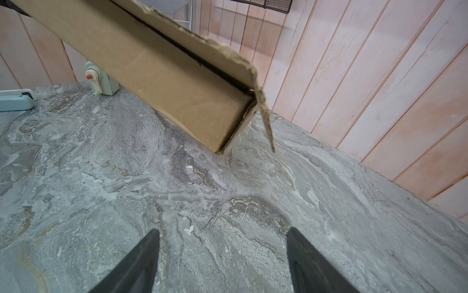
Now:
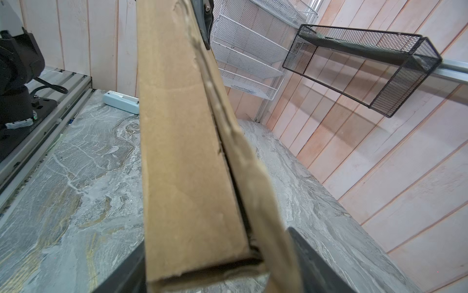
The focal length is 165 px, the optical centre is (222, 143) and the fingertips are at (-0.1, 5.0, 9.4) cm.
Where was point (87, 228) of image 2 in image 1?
[12, 243]
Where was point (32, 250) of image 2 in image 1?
out of view
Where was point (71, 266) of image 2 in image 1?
[7, 281]
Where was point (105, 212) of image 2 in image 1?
[28, 220]
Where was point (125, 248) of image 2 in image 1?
[67, 238]
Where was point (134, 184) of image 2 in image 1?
[56, 180]
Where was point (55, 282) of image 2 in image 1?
out of view
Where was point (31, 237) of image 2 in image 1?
out of view
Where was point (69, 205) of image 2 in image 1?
out of view
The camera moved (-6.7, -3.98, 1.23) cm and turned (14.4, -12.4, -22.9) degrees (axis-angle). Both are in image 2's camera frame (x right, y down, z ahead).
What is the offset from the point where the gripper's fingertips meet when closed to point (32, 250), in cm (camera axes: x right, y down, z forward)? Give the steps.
Same point in image 1: out of view, so can't triangulate
Estimated depth ≈ 18.9 cm
Right of the camera ≈ -21.9 cm
Down from the camera ≈ 11.7 cm
From the fingertips = (right, down, depth) - fingertips = (-21.9, 11.7, 18.9) - (-0.1, 5.0, 9.4) = (-21.8, 6.7, 9.5) cm
Between the fingers? no
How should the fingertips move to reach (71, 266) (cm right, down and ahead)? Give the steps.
Same point in image 1: (7, 281)
Lens distortion: small, but non-square pixels can throw off triangulation
Estimated depth ≈ 19.0 cm
Right of the camera ≈ -17.5 cm
Down from the camera ≈ 13.4 cm
From the fingertips = (right, down, depth) - fingertips = (-17.5, 13.4, 19.0) - (-0.1, 5.0, 9.4) = (-17.4, 8.4, 9.6) cm
Between the fingers? no
